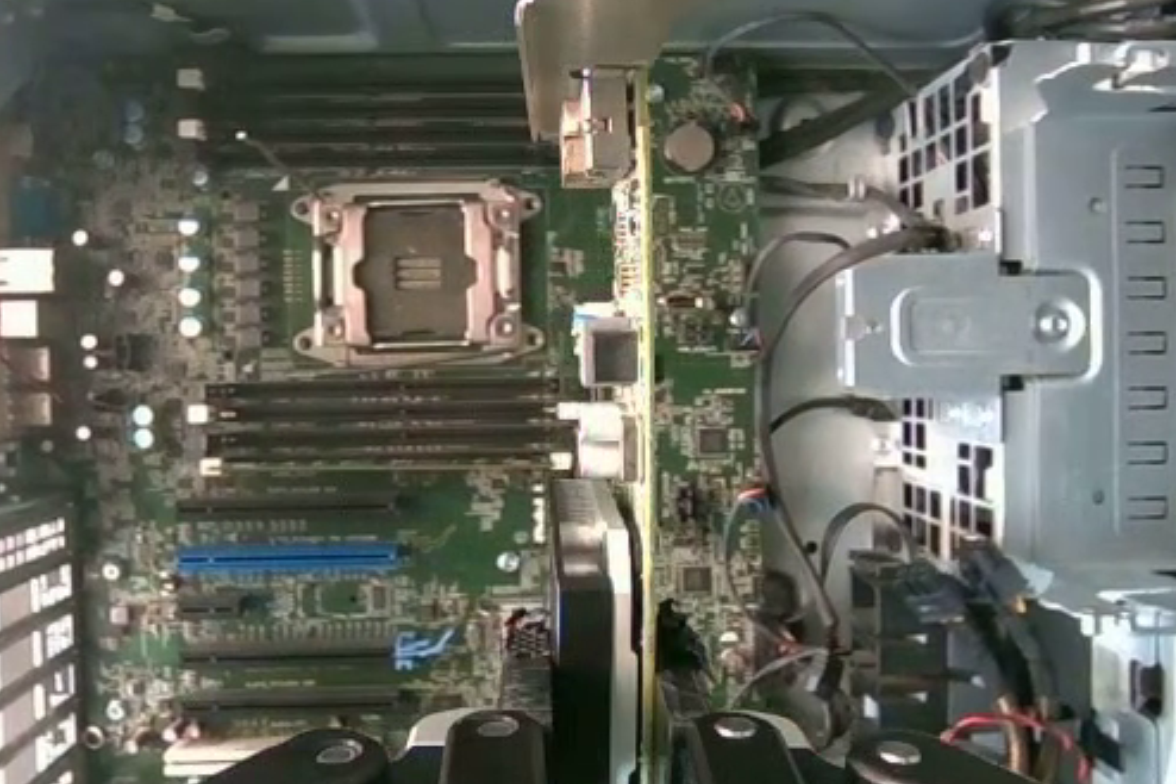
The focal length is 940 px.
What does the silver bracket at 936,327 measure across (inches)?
1.9 inches.
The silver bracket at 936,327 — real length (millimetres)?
88 millimetres.
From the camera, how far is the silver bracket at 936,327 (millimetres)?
316 millimetres.
